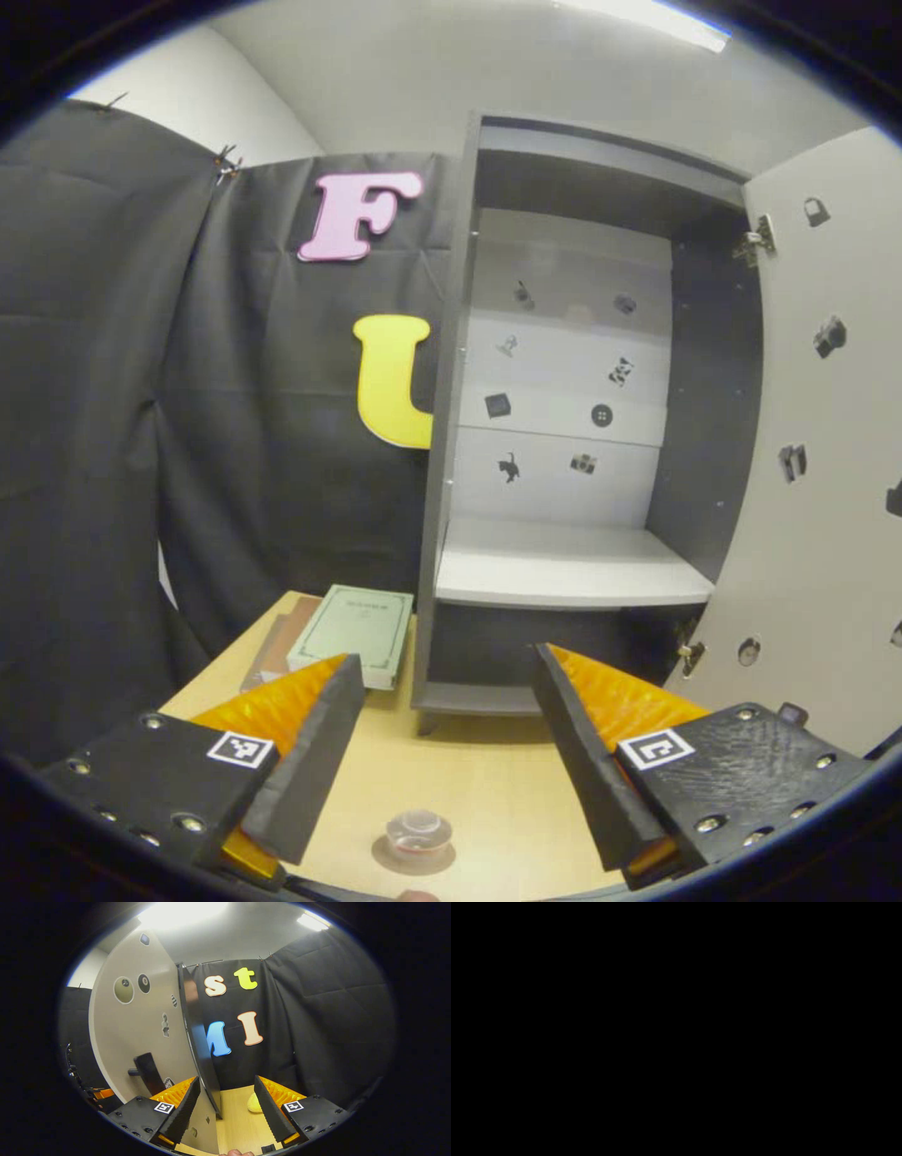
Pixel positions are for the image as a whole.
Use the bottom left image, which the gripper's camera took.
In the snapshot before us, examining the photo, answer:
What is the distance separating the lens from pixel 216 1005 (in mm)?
890

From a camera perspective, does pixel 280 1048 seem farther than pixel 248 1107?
Yes

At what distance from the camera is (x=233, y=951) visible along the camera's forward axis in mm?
962

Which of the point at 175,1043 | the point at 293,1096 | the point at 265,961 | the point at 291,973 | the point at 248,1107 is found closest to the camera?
the point at 293,1096

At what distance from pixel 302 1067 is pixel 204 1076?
29.29 inches

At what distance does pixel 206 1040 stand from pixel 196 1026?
184mm

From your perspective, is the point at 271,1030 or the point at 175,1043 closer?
the point at 175,1043

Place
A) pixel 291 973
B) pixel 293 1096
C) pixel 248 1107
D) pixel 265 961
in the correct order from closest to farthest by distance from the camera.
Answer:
pixel 293 1096 < pixel 248 1107 < pixel 291 973 < pixel 265 961

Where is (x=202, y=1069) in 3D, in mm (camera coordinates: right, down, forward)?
(-88, 162, 394)

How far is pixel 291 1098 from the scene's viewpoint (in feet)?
0.234

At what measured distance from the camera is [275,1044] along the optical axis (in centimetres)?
90.4

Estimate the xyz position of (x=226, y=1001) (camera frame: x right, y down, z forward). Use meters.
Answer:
(0.009, -0.290, 0.911)

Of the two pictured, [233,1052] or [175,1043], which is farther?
[233,1052]

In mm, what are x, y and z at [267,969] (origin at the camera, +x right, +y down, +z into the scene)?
(432, -746, 944)

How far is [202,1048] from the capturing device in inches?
19.57

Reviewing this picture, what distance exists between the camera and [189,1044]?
38.5cm

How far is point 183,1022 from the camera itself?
369 millimetres

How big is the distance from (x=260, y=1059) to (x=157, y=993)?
0.932 meters

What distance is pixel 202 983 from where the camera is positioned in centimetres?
86.6

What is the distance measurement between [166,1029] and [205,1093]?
339 millimetres

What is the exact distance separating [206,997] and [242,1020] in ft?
1.218

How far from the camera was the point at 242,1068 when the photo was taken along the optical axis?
2.963 feet

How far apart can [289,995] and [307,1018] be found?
280mm
